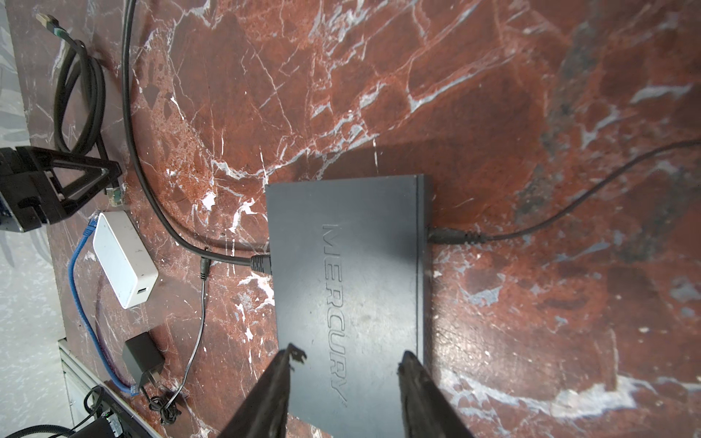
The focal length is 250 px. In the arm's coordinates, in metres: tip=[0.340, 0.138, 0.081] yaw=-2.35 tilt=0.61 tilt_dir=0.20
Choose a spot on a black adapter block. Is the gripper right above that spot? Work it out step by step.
Black adapter block: at (142, 356)
Spot straight below the gripper: (382, 307)
Error right in the picture ~ -0.318 m
Error up in the picture ~ -0.142 m
Picture right, in the arm's axes = (cos(yaw), sin(yaw)) = (cos(-2.35), sin(-2.35)) = (-0.703, -0.711)
Picture up, in the arm's axes = (-sin(yaw), cos(yaw)) = (0.711, -0.703)
Move = error right * picture right + error up * picture up = -0.318 * (-0.703, -0.711) + (-0.142) * (0.711, -0.703) = (0.123, 0.326) m
Goal = tip + move = (0.340, 0.138) + (0.123, 0.326) = (0.463, 0.464) m
Distance to move = sqrt(0.123**2 + 0.326**2) = 0.348 m
Lined up (within 0.02 m)? 0.348 >= 0.02, so no
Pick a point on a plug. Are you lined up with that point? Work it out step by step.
Plug: at (205, 265)
Spot straight below the gripper: (382, 307)
Error right in the picture ~ -0.189 m
Error up in the picture ~ -0.012 m (measured in the arm's xy plane; from this camera angle, the point appears above the landing spot)
Picture right, in the arm's axes = (cos(yaw), sin(yaw)) = (cos(-2.35), sin(-2.35)) = (-0.703, -0.711)
Picture up, in the arm's axes = (-sin(yaw), cos(yaw)) = (0.711, -0.703)
Move = error right * picture right + error up * picture up = -0.189 * (-0.703, -0.711) + (-0.012) * (0.711, -0.703) = (0.124, 0.143) m
Goal = tip + move = (0.340, 0.138) + (0.124, 0.143) = (0.464, 0.281) m
Distance to move = sqrt(0.124**2 + 0.143**2) = 0.189 m
Lined up (within 0.02 m)? 0.189 >= 0.02, so no
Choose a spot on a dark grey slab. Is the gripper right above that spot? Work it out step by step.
Dark grey slab: at (349, 288)
Spot straight below the gripper: (382, 307)
Error right in the picture ~ -0.020 m
Error up in the picture ~ 0.006 m
Picture right, in the arm's axes = (cos(yaw), sin(yaw)) = (cos(-2.35), sin(-2.35)) = (-0.703, -0.711)
Picture up, in the arm's axes = (-sin(yaw), cos(yaw)) = (0.711, -0.703)
Move = error right * picture right + error up * picture up = -0.020 * (-0.703, -0.711) + 0.006 * (0.711, -0.703) = (0.018, 0.010) m
Goal = tip + move = (0.340, 0.138) + (0.018, 0.010) = (0.358, 0.148) m
Distance to move = sqrt(0.018**2 + 0.010**2) = 0.021 m
Lined up (within 0.02 m)? 0.021 >= 0.02, so no
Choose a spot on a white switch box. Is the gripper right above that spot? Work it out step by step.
White switch box: at (125, 261)
Spot straight below the gripper: (382, 307)
Error right in the picture ~ -0.316 m
Error up in the picture ~ -0.023 m (measured in the arm's xy plane; from this camera angle, the point appears above the landing spot)
Picture right, in the arm's axes = (cos(yaw), sin(yaw)) = (cos(-2.35), sin(-2.35)) = (-0.703, -0.711)
Picture up, in the arm's axes = (-sin(yaw), cos(yaw)) = (0.711, -0.703)
Move = error right * picture right + error up * picture up = -0.316 * (-0.703, -0.711) + (-0.023) * (0.711, -0.703) = (0.206, 0.241) m
Goal = tip + move = (0.340, 0.138) + (0.206, 0.241) = (0.546, 0.379) m
Distance to move = sqrt(0.206**2 + 0.241**2) = 0.317 m
Lined up (within 0.02 m)? 0.317 >= 0.02, so no
